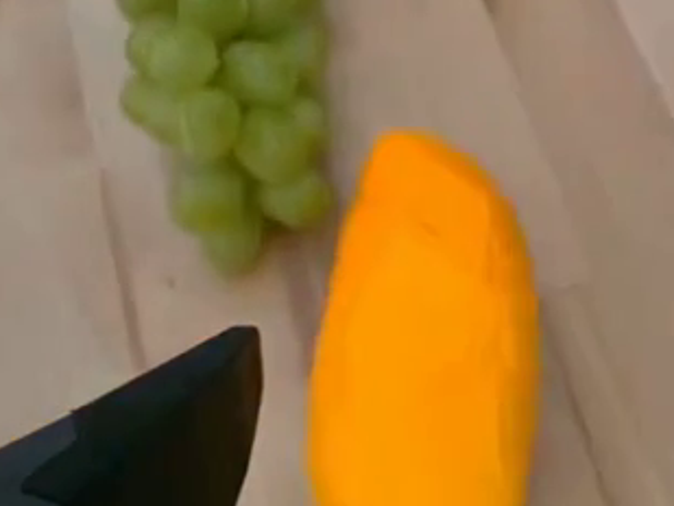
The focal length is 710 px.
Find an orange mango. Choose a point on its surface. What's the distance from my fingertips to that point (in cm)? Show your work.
Where the fingertips would meet: pixel (479, 370), depth ≈ 11.0 cm
Orange mango: pixel (428, 395), depth ≈ 15.6 cm
Ahead = object depth - fingertip depth = 15.6 - 11.0 = 4.6 cm
Right of the fingertips ≈ -0.7 cm
Down from the fingertips ≈ 1.4 cm
Distance = √(ahead² + right² + down²) = √(4.6² + (-0.7)² + 1.4²) = 4.9 cm
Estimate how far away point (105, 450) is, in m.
0.069
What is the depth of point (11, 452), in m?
0.069
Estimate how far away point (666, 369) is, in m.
0.210
